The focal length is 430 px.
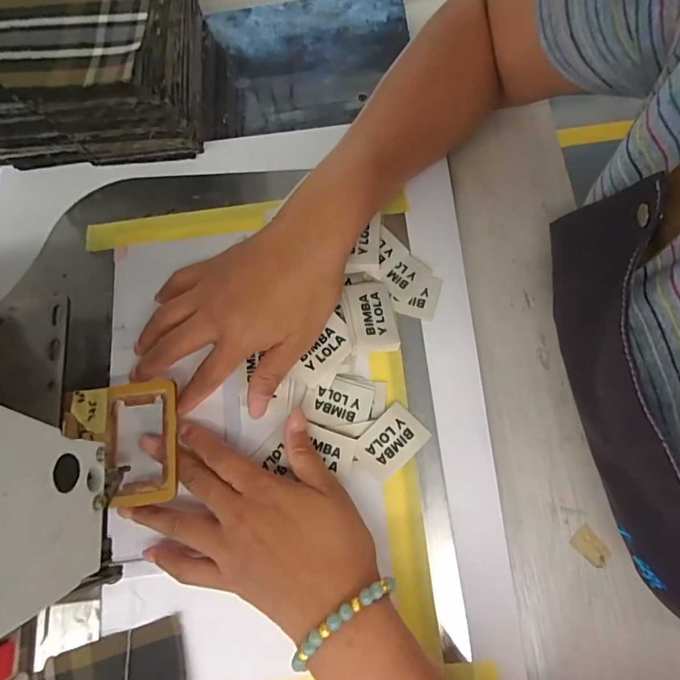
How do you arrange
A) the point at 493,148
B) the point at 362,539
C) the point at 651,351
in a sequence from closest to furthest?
the point at 651,351 < the point at 362,539 < the point at 493,148

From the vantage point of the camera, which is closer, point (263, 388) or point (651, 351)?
point (651, 351)

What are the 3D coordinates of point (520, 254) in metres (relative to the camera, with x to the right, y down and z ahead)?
(0.150, -0.072, 0.339)

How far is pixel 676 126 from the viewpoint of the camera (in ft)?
0.63

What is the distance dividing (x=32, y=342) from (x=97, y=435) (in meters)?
0.09

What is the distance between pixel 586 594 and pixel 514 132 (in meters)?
0.37

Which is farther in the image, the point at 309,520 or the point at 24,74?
the point at 24,74

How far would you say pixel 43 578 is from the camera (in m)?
0.20

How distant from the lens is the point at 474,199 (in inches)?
13.84

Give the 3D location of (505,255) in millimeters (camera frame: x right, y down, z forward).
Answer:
(138, -71, 341)

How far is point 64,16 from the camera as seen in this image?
11.96 inches

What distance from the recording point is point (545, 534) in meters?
0.30

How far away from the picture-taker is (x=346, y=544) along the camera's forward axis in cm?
25.6

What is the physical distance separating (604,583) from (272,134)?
0.43 meters

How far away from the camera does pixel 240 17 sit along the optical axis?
396 millimetres

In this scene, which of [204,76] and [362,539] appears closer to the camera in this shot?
[362,539]

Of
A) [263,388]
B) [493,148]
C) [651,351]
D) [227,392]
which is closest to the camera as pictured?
[651,351]

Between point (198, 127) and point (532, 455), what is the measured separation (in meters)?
0.38

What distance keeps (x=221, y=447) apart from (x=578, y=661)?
0.905 feet

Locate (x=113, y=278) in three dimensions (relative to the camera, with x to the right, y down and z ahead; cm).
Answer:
(-18.2, -5.2, 36.2)

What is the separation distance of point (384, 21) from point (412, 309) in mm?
281

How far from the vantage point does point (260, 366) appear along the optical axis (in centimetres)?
29.4

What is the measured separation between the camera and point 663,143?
0.20 metres
